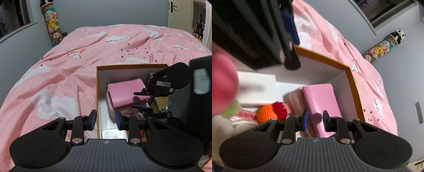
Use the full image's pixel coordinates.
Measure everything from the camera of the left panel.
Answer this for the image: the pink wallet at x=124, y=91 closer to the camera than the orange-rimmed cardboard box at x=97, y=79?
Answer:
no
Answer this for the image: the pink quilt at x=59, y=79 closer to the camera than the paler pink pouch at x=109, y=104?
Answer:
no
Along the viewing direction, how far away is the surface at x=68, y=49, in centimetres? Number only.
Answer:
55
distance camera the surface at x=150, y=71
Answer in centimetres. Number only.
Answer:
28
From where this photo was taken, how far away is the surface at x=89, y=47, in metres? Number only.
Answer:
0.56
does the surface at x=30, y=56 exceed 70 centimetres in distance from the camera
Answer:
yes
